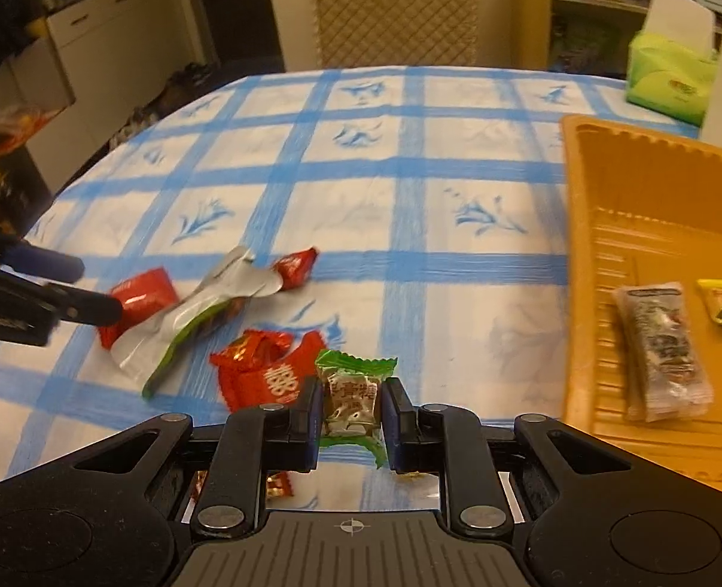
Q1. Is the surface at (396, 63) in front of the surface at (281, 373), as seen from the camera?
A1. no

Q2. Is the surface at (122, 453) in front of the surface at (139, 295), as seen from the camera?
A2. yes

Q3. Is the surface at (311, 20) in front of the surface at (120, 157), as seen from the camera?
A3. no

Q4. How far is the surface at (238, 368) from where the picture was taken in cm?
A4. roughly 21.5cm

